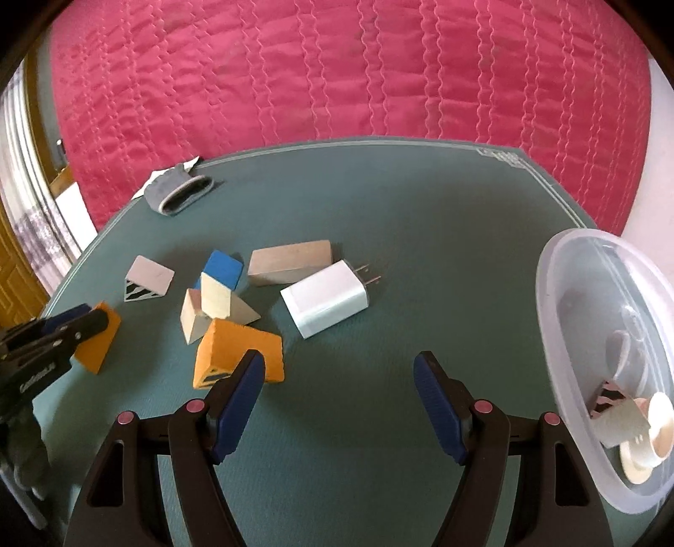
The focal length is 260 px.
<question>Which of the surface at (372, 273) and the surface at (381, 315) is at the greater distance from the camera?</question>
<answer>surface at (372, 273)</answer>
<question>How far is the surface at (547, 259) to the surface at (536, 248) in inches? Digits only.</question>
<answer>2.9</answer>
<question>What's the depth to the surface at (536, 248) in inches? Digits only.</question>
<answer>7.1</answer>
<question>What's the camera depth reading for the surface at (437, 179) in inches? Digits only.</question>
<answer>10.7</answer>
